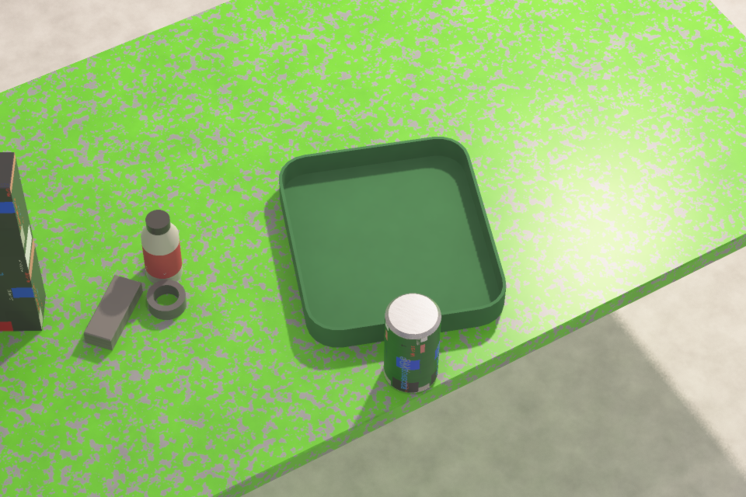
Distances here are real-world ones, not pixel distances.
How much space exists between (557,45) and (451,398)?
0.677m

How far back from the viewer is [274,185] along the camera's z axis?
2479mm

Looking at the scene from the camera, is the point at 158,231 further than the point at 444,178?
No

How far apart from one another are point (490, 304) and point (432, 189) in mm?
224

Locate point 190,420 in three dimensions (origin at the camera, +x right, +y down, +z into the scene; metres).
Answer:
(-0.218, 0.206, 2.257)

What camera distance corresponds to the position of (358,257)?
2.405 meters

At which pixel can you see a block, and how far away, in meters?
(113, 312), 2.324 meters

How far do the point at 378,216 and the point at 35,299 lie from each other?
0.459m

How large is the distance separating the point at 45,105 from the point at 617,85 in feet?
2.565

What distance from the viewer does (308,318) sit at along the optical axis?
2310 mm

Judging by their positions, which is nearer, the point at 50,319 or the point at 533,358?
the point at 50,319

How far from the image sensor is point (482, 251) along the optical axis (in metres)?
2.413

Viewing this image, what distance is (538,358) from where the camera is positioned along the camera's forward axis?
3093 millimetres

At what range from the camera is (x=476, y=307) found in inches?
91.18

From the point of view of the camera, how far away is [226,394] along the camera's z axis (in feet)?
7.481

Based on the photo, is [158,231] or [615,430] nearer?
[158,231]

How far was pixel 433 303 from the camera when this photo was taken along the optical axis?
87.20 inches

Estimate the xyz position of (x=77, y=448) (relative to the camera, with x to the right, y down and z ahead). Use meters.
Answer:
(-0.350, 0.237, 2.231)
